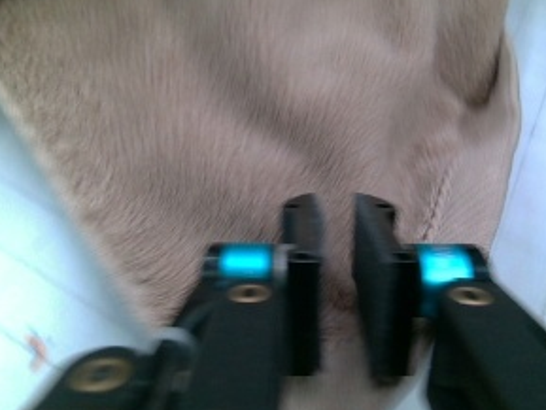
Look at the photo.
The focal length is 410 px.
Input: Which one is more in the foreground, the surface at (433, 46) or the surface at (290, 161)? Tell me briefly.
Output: The surface at (290, 161), it seems.
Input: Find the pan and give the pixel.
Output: I don't see any pan in this image.
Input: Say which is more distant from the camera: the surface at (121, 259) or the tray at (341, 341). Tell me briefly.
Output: I can't find the tray in this picture.
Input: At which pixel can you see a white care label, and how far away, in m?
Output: I don't see any white care label in this image.
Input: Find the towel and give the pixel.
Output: (273, 97)
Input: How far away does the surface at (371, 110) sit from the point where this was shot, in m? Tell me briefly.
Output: It's 0.145 metres away.
